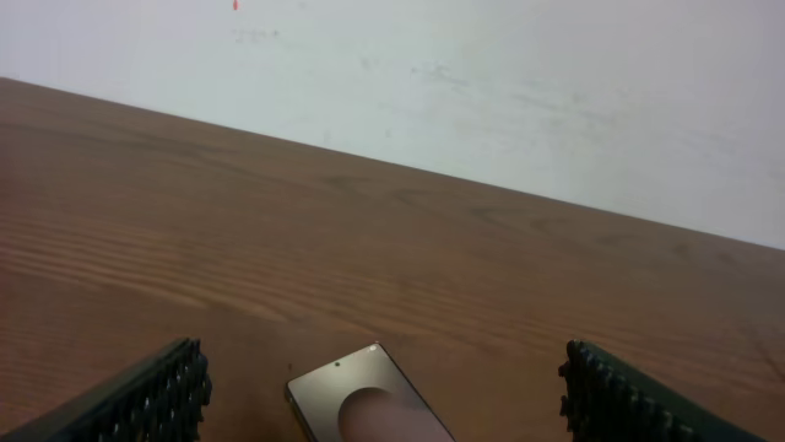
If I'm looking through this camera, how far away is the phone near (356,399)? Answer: approximately 25.9cm
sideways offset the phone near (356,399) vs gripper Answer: left: 2.6cm
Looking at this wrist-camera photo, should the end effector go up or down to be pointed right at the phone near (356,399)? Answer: down
